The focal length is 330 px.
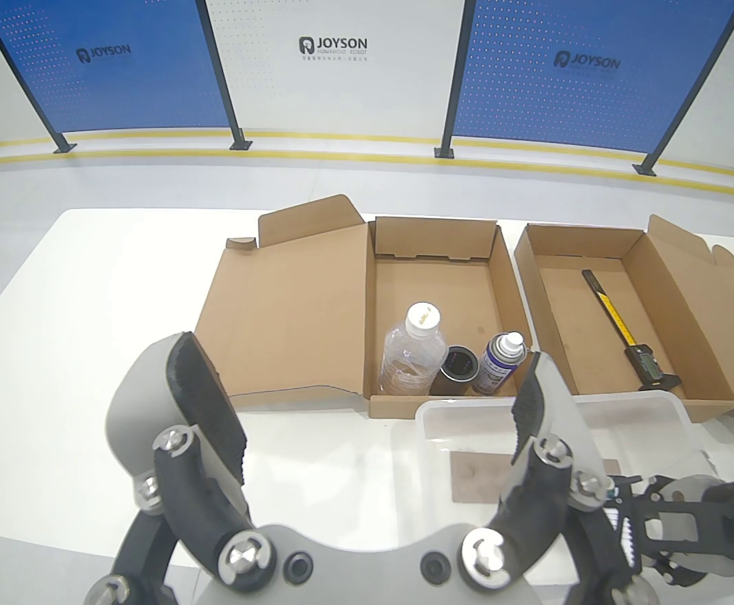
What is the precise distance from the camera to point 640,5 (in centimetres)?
167.9

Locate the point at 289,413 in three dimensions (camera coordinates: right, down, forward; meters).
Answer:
(-0.104, 0.148, 0.423)

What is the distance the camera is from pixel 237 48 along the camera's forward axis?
2058mm

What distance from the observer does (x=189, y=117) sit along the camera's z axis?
2.399 metres

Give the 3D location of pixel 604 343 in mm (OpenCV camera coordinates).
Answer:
(366, 62, 490)

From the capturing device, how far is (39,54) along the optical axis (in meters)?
2.068

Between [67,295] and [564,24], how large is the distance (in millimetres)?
2532

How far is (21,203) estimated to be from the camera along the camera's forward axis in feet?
7.086

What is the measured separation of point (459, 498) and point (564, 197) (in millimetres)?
2281

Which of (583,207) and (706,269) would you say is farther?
(583,207)

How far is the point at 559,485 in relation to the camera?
0.233ft

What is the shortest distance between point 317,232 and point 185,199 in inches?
77.34

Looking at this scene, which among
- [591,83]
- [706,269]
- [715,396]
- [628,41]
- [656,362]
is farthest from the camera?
[591,83]

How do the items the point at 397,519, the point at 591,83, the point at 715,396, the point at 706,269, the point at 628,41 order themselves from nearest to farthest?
1. the point at 397,519
2. the point at 715,396
3. the point at 706,269
4. the point at 628,41
5. the point at 591,83

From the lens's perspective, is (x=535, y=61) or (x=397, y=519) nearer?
(x=397, y=519)

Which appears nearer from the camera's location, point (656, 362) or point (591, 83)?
point (656, 362)

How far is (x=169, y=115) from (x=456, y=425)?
2.929 metres

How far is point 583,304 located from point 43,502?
0.816 meters

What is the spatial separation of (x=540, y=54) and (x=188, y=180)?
2.321 meters

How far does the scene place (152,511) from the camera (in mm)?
73

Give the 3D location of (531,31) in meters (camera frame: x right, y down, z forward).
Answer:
(0.912, -1.507, 1.869)

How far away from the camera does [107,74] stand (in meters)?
2.175

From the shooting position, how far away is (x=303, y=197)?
83.35 inches
